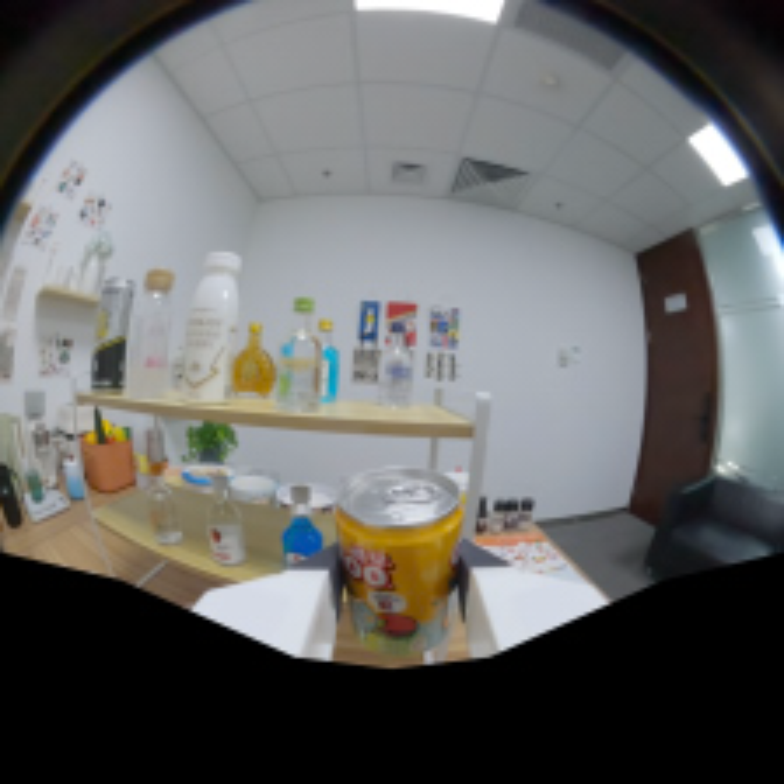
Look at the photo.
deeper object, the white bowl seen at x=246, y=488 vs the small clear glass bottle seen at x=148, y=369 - the white bowl
